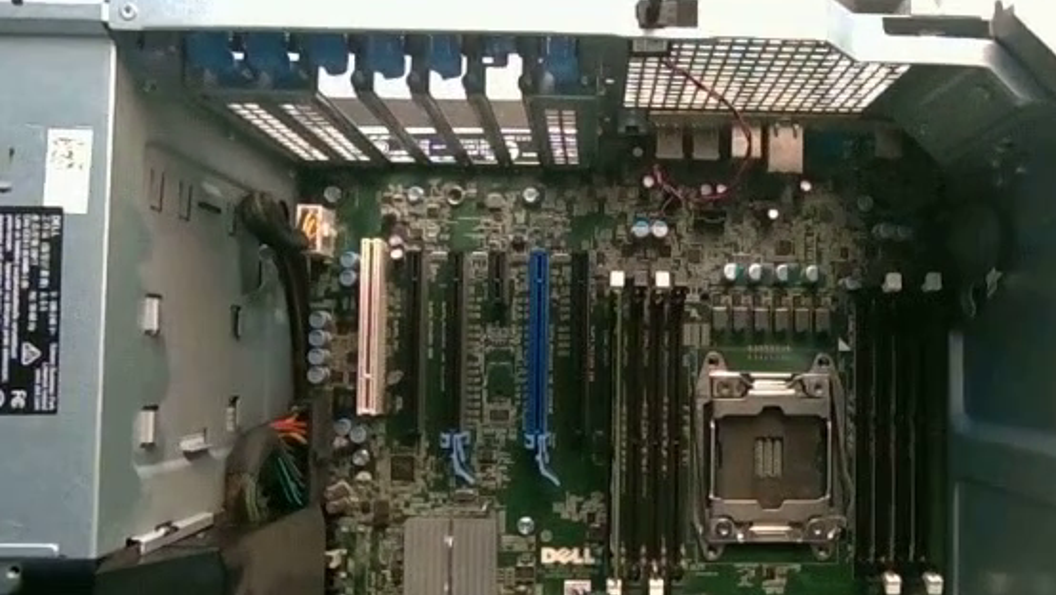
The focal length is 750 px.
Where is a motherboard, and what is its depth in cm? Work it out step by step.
Location: (641, 386)
Edges: (334, 464), (926, 438)
Size in pixels = sqrt((926 - 334)^2 + (464 - 438)^2) = 593 px
Actual size: about 30.1 cm
Distance from the camera = focal length * actual size / size in pixels = 750 * 30.1 / 593 = 38.1 cm
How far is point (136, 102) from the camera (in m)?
0.247
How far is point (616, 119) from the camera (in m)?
0.365
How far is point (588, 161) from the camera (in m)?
0.368
